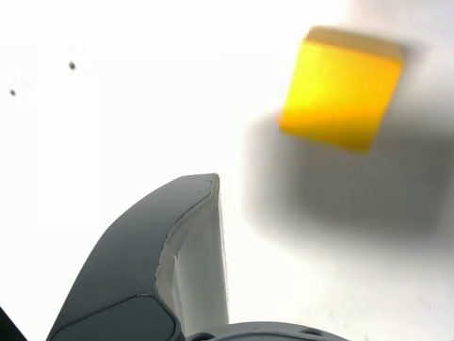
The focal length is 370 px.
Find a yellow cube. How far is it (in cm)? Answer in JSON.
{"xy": [347, 73], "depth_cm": 14.3}
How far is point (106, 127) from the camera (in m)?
0.243
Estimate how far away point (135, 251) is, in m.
0.087
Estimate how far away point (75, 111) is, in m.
0.244
